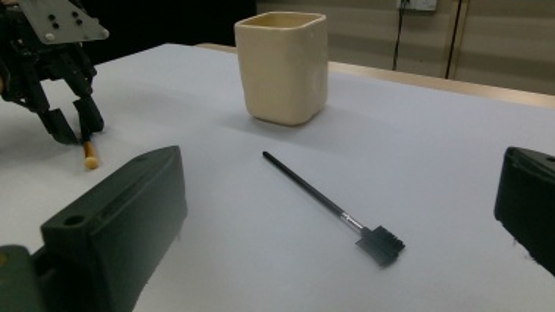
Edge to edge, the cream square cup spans 0.096 meters.
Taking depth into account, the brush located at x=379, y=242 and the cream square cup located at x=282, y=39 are 0.202 meters apart.
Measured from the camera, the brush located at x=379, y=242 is 0.214 meters away.
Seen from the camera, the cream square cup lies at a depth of 0.306 meters.
